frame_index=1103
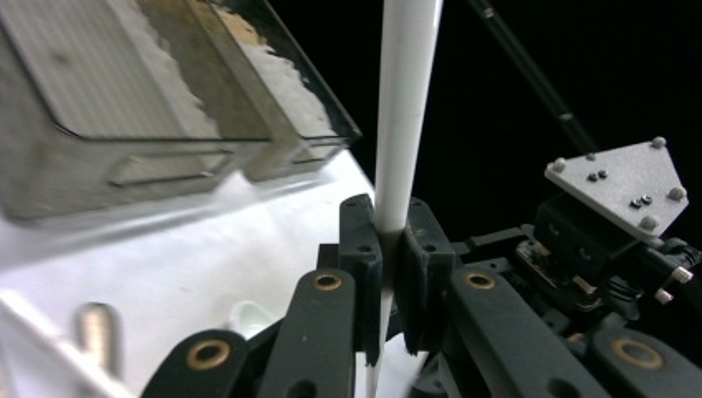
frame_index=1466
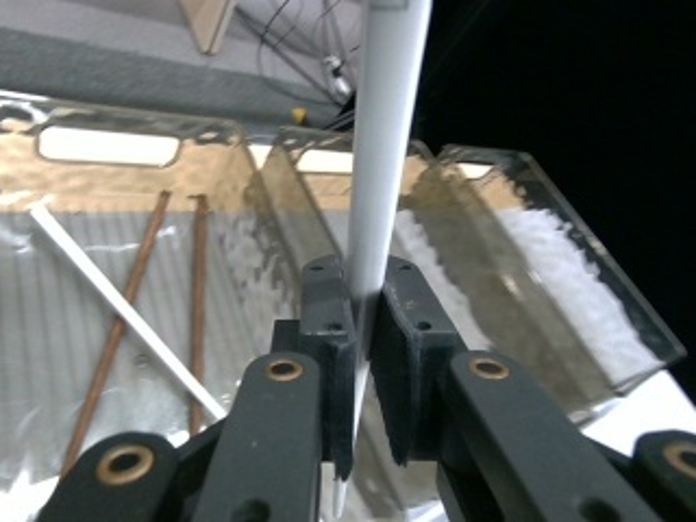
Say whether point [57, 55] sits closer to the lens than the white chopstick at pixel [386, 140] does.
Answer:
No
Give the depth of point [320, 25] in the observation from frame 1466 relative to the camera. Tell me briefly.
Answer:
About 183.1 cm from the camera.
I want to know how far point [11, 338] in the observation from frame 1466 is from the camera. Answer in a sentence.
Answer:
It's roughly 23.5 cm from the lens.
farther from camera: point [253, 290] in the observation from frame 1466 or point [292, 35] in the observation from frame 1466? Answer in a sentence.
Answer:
Point [292, 35] in the observation from frame 1466 is deeper.
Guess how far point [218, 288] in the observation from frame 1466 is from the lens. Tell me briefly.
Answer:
32.0 cm.
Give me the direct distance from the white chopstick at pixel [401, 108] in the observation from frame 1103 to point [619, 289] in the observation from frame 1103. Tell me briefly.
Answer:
About 18.0 cm.
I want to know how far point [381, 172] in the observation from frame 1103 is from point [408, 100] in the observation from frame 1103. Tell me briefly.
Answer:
Estimated: 1.8 cm.
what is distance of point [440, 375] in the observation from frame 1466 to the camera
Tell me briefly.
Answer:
Somewhere near 7.8 cm.
